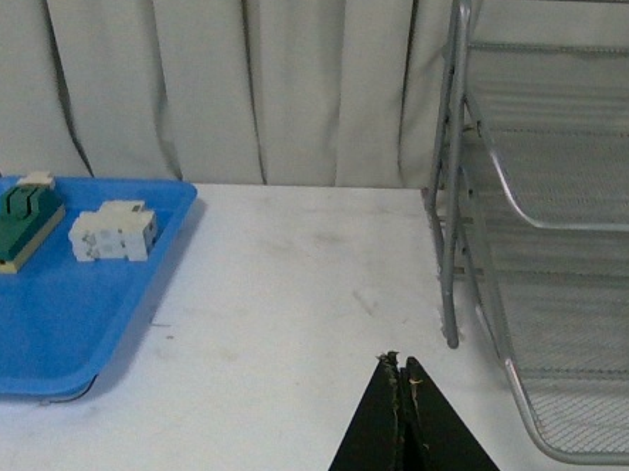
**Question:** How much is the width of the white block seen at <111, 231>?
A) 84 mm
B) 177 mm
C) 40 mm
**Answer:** A)

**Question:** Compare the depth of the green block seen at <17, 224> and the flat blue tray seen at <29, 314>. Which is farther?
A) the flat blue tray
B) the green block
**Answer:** B)

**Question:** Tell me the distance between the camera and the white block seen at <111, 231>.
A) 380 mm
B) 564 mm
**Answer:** B)

